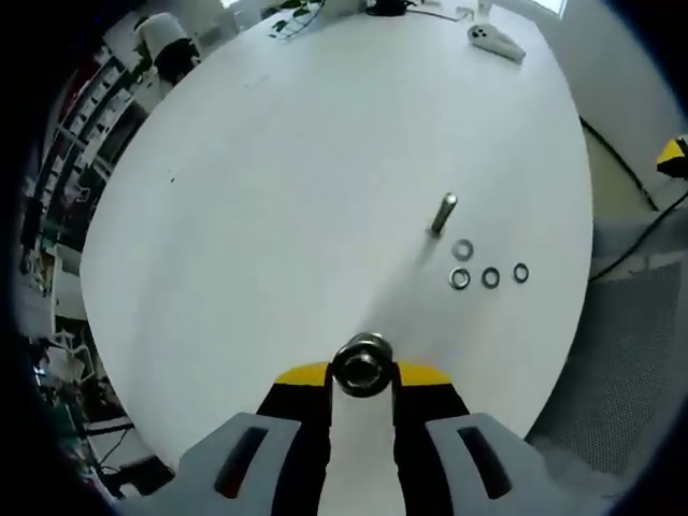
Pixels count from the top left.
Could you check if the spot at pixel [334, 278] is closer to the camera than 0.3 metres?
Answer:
yes
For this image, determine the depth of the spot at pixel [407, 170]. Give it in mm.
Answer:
roughly 210 millimetres
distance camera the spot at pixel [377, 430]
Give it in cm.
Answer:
roughly 16.1 centimetres
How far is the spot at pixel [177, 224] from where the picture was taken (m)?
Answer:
roughly 0.240 metres
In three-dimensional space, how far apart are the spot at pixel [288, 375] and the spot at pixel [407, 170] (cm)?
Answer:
roughly 20.3 centimetres
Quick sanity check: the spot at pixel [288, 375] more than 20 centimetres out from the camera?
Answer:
no
